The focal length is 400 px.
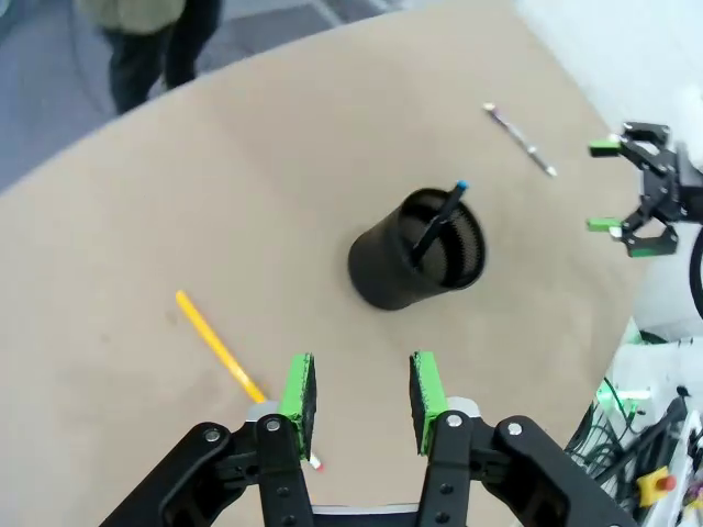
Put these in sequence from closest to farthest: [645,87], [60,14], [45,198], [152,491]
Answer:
[152,491], [45,198], [645,87], [60,14]

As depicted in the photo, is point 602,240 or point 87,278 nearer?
point 87,278

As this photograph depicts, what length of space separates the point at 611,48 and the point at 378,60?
3.525 feet

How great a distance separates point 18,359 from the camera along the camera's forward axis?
234mm

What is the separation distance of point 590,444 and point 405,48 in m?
0.751

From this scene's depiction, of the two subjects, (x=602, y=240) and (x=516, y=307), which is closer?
(x=516, y=307)

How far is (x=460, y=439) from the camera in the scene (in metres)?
0.097

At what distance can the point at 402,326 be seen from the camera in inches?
14.44

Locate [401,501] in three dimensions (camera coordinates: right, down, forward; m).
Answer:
(0.047, 0.217, 0.325)

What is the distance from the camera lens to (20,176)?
1.022 metres

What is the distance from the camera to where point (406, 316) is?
371 mm

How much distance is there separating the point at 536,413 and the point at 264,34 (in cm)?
163.8

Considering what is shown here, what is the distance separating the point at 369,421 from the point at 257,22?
1.671 m

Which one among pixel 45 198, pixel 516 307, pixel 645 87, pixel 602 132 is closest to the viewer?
pixel 45 198

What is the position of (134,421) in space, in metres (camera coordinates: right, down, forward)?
(-0.169, 0.119, 0.263)

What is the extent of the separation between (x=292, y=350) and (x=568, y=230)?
0.411 metres

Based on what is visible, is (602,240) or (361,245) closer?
(361,245)

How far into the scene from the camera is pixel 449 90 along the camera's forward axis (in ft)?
1.561

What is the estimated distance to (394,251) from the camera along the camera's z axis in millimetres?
285

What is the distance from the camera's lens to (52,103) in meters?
1.113

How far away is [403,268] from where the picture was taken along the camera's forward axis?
0.285 m

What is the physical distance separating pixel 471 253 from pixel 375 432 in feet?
0.579

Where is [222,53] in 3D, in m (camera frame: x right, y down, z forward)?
(-0.501, -0.839, 1.341)
